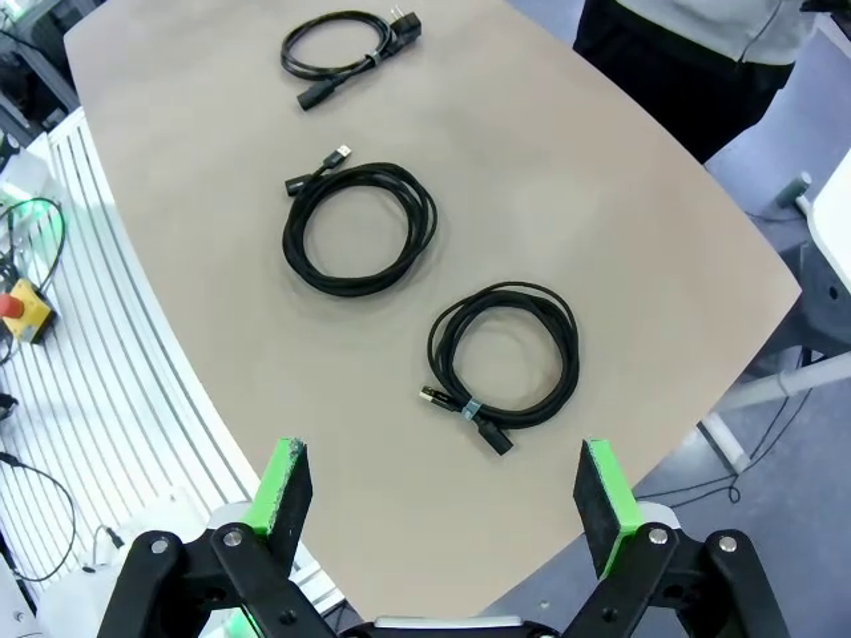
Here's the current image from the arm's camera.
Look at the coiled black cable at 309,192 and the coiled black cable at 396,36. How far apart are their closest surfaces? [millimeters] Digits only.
83
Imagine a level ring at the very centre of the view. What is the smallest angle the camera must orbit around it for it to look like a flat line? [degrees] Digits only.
74
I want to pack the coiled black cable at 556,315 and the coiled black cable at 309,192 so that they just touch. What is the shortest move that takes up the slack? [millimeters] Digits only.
51
